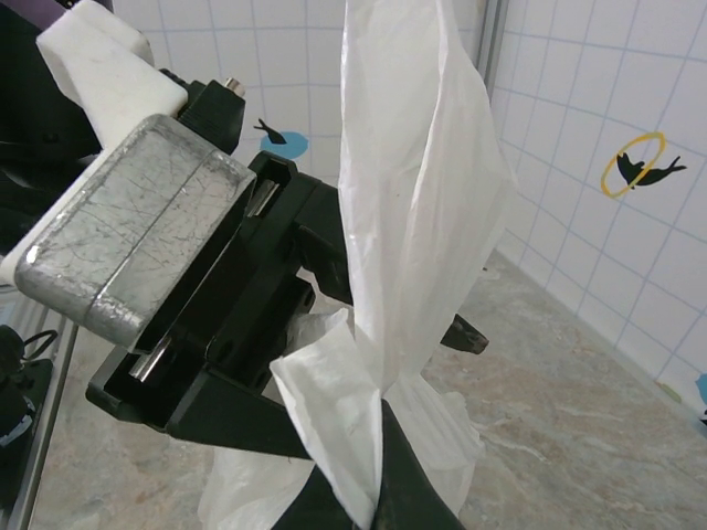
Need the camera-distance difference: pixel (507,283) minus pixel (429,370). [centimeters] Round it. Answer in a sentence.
Pixel (507,283) is 18 cm farther back.
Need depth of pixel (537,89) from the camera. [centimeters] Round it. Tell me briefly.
About 70 cm from the camera.
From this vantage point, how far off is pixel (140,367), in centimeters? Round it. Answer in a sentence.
It's 13 cm away.
